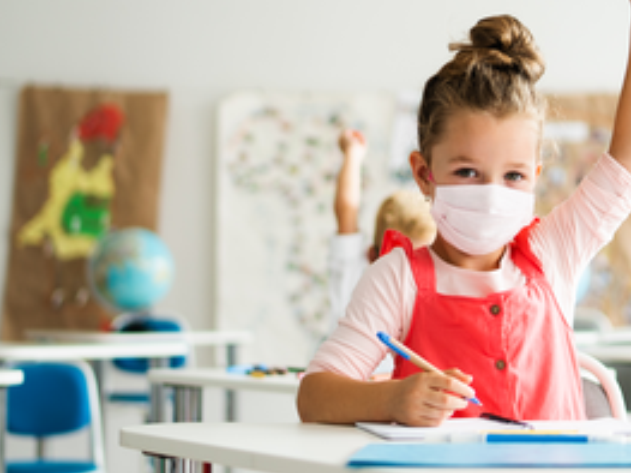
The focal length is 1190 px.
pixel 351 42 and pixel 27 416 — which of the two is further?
pixel 351 42

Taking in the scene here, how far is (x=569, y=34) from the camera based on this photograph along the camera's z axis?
17.3 ft

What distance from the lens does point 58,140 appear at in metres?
5.50

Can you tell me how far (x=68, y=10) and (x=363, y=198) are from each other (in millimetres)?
1596

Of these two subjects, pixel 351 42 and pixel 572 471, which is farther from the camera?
pixel 351 42

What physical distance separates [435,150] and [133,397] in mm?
3688

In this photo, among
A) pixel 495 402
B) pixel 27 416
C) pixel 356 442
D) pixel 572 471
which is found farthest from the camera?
pixel 27 416

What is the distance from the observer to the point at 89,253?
17.8 ft

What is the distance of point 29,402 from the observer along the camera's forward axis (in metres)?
3.73

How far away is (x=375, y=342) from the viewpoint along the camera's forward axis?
4.40 feet

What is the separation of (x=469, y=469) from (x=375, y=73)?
15.0ft

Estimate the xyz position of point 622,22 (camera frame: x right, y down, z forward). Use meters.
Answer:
(1.37, -0.96, 5.20)

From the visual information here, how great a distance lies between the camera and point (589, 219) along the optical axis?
4.60ft

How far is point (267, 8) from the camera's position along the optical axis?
5461mm

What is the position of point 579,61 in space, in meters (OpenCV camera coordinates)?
(1.19, -0.79, 5.26)

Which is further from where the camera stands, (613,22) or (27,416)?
(613,22)

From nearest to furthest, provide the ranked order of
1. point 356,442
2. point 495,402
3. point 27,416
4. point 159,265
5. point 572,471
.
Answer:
point 572,471, point 356,442, point 495,402, point 27,416, point 159,265

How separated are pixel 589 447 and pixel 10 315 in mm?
4779

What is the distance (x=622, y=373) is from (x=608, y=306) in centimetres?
222

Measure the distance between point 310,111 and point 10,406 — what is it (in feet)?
7.06

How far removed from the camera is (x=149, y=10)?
5533 millimetres

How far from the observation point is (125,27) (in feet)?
18.2

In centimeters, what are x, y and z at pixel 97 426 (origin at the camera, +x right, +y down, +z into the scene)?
(-73, 64, 419)
